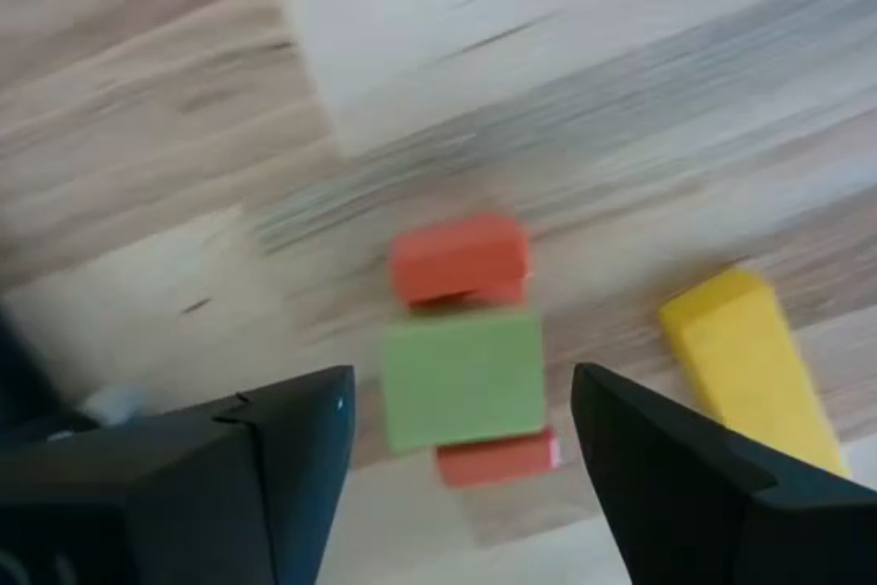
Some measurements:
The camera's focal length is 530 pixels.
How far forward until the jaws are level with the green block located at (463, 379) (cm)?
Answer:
approx. 0.9 cm
